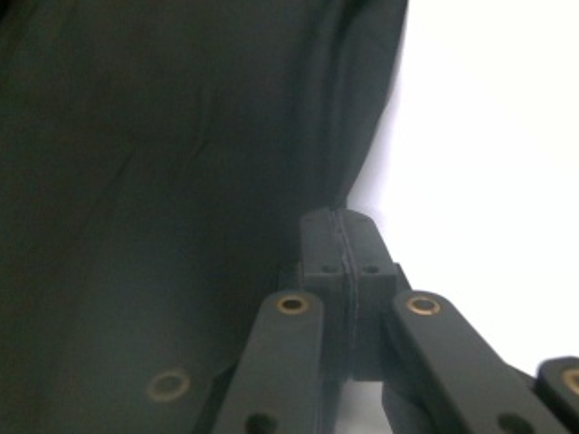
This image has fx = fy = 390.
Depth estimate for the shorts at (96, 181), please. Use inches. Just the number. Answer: 5.3
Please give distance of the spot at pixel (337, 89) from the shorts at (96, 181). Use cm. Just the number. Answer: 9.1
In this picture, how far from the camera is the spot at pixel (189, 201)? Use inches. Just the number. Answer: 5.0
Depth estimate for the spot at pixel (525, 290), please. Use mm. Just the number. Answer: 122
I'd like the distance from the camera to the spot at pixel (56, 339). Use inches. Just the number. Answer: 4.1
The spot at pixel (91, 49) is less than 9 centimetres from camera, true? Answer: No
